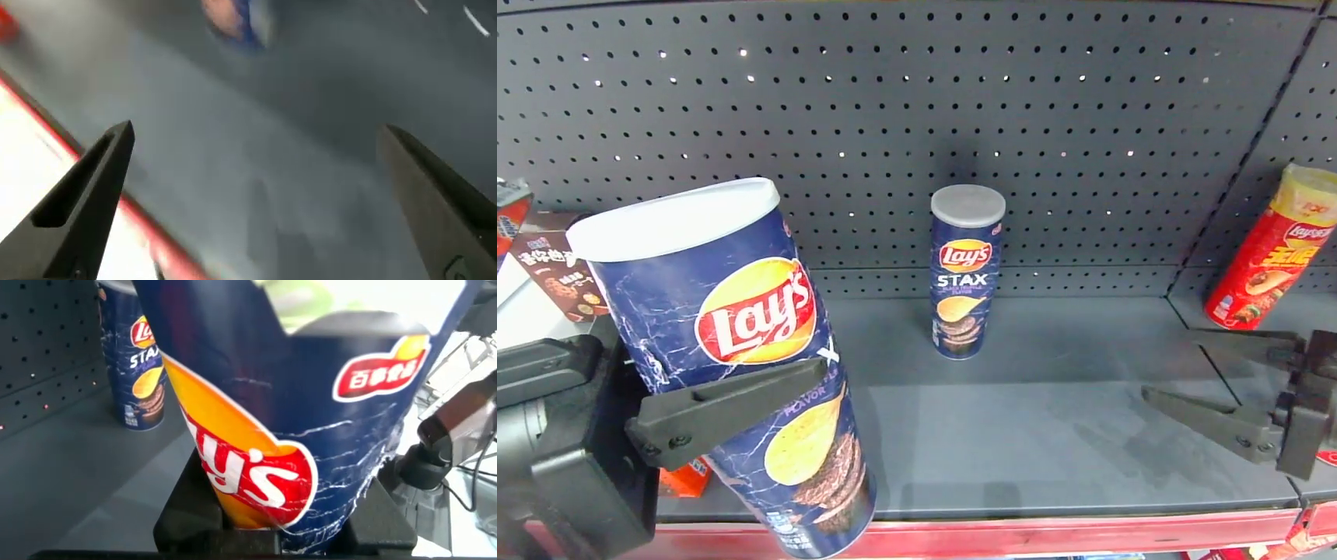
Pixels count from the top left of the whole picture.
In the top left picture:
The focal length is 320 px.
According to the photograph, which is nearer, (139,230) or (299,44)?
(139,230)

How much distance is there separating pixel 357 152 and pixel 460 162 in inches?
3.36

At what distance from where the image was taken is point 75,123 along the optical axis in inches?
13.06

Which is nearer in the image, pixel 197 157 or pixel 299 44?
pixel 197 157

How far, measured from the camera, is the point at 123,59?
37.4cm

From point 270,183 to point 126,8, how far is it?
0.318 meters

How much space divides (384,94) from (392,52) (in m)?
0.057

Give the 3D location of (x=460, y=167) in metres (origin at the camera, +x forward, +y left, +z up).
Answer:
(0.276, -0.181, -0.023)

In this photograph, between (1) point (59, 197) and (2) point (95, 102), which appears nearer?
(1) point (59, 197)

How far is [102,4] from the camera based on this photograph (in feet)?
1.419

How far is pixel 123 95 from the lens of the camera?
1.135ft

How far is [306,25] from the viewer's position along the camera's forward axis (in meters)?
0.373

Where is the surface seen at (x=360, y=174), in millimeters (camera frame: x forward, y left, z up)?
(281, -98, -30)

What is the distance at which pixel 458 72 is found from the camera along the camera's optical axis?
31.9cm

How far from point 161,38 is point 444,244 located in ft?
1.225

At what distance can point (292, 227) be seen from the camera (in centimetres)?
26.4

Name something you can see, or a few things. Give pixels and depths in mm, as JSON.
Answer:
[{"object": "standing can", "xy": [232, 3], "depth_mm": 303}]

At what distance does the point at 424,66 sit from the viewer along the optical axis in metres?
0.328
